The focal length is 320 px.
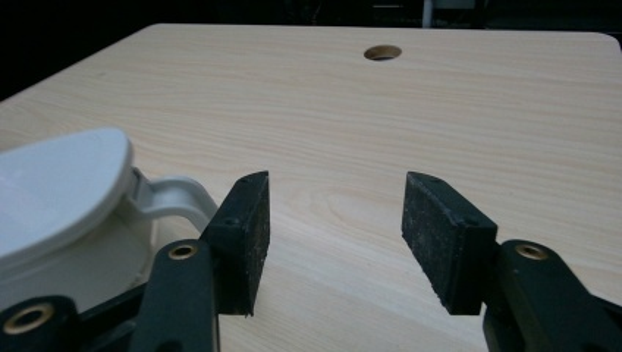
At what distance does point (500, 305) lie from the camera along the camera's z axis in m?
0.066

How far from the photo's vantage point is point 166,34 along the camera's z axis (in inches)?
24.50

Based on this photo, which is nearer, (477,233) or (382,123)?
(477,233)

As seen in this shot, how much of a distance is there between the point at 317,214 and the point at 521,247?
18.0 centimetres

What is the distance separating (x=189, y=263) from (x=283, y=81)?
36.7 cm

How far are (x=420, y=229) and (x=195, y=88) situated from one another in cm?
41.1

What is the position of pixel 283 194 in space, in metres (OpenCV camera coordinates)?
(-0.022, 0.015, 0.264)

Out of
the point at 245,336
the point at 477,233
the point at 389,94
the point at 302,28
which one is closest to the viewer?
the point at 477,233

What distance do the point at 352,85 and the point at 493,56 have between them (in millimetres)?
168

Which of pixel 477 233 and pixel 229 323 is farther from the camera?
pixel 229 323

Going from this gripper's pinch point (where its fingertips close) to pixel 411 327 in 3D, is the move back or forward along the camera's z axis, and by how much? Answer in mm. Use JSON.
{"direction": "forward", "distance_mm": 63}

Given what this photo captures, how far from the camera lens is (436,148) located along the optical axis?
274 millimetres

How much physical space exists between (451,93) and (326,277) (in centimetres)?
23.8

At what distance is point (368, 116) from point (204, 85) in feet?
0.784

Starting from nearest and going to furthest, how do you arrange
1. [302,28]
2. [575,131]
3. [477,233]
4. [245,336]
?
[477,233] → [245,336] → [575,131] → [302,28]

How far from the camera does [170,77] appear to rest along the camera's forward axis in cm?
47.1

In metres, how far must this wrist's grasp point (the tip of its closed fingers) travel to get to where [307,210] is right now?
0.137

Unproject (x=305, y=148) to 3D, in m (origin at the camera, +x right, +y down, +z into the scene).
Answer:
(-0.004, -0.025, 0.302)

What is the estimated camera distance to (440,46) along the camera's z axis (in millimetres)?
406

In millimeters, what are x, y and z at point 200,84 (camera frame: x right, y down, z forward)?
(-152, -126, 439)

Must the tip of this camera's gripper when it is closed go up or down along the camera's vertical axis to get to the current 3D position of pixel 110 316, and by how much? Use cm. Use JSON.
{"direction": "down", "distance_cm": 2.1}

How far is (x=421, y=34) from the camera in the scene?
441mm

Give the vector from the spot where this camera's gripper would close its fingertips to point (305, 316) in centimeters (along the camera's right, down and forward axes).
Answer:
(-1.2, 7.7, 7.7)

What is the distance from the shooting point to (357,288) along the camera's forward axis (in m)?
0.197

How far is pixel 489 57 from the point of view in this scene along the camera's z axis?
36.8 cm

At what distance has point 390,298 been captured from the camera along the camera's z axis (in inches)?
7.44
